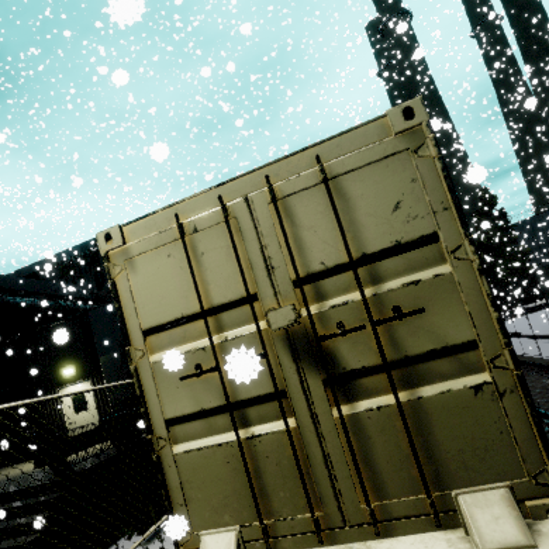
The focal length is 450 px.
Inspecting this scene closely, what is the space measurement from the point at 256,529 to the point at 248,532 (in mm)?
68

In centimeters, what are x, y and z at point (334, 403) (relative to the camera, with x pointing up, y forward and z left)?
(-89, 311, -40)

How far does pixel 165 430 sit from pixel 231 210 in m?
1.73

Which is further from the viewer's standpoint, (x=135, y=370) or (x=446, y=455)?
(x=135, y=370)

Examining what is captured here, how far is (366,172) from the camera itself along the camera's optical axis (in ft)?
10.6

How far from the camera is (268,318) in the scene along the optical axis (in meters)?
3.16

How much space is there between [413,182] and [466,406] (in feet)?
4.79

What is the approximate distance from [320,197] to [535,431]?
76.5 inches

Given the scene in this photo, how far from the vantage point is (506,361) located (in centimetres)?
290

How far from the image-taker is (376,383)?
10.1 ft

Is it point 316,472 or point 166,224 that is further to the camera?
point 166,224

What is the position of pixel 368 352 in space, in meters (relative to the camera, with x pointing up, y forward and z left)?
(-0.53, 3.08, -0.61)

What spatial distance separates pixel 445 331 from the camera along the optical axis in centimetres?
301

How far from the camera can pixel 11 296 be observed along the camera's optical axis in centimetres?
2259

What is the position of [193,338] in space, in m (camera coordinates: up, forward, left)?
(-0.49, 3.36, 0.62)

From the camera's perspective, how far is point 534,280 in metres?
63.5

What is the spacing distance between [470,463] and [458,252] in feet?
4.28

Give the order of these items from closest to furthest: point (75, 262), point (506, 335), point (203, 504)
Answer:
point (506, 335)
point (203, 504)
point (75, 262)

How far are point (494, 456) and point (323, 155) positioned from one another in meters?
2.22

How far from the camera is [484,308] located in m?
2.97

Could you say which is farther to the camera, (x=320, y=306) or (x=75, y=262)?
(x=75, y=262)

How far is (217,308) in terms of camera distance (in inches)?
131

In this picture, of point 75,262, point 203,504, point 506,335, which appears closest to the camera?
point 506,335
